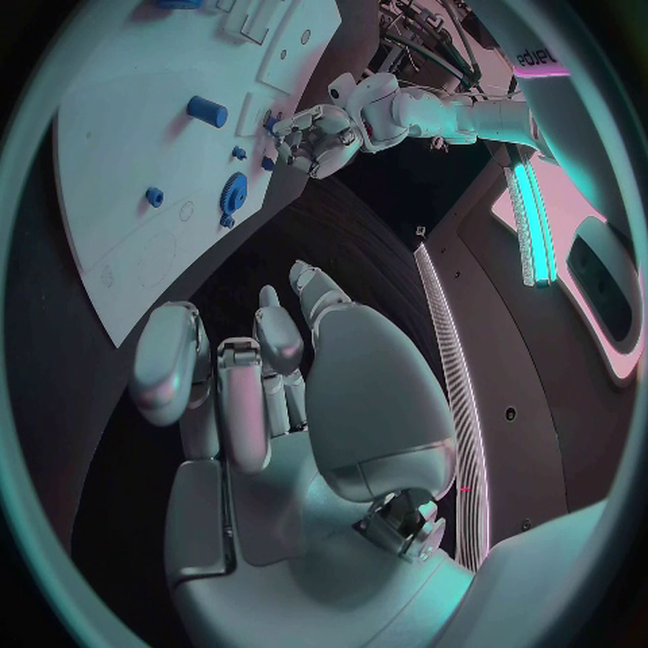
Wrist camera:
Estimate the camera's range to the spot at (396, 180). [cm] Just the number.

222.0

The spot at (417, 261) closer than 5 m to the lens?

Yes

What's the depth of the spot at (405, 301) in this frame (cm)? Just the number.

155.5

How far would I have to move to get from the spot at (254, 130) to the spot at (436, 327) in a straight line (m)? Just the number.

2.013

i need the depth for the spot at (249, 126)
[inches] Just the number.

7.2

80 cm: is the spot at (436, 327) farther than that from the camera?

Yes

